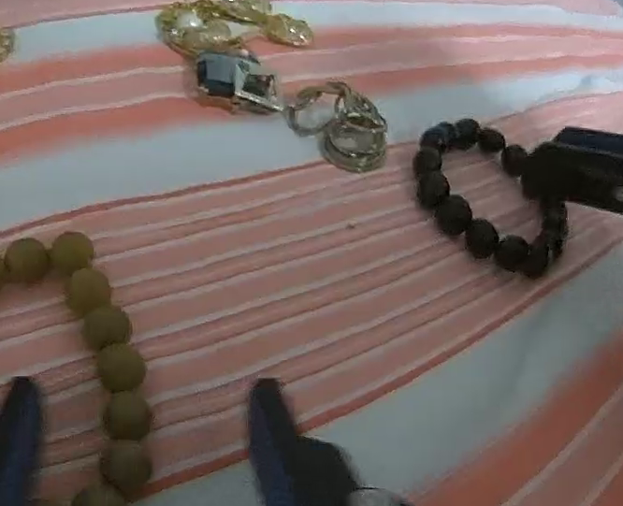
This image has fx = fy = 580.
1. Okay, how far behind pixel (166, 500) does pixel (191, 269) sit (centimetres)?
4.0 centimetres
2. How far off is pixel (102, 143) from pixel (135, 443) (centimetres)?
10.0 centimetres
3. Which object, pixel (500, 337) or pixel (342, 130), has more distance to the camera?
pixel (342, 130)
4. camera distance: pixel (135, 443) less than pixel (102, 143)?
yes
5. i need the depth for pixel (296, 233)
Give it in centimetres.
17.4 centimetres
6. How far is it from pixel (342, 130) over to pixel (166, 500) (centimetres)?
14.3 centimetres
